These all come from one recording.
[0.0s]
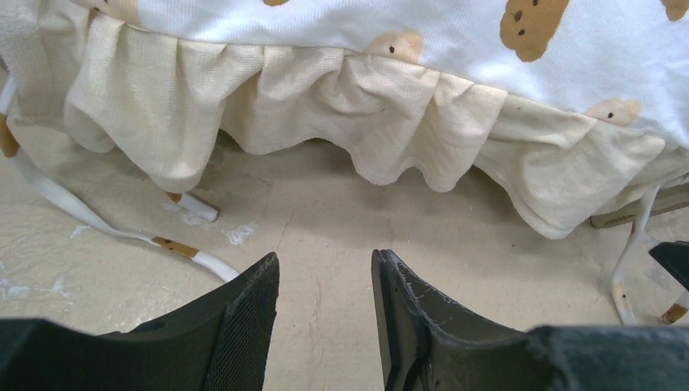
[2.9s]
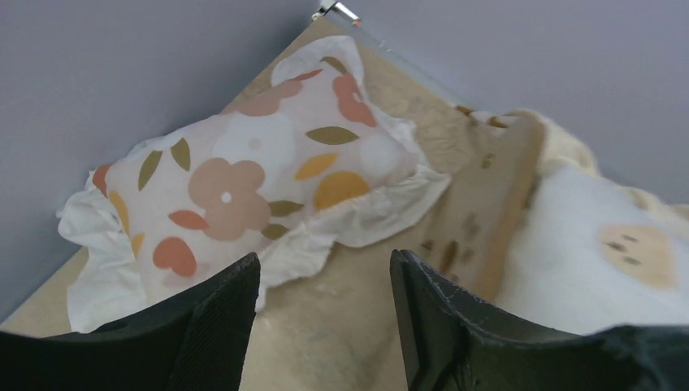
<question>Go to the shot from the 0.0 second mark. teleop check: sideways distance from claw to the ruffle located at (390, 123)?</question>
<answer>Right by 3.2 centimeters.</answer>
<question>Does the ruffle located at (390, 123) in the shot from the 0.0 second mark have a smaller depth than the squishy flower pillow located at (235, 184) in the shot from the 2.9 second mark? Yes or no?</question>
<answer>Yes.</answer>
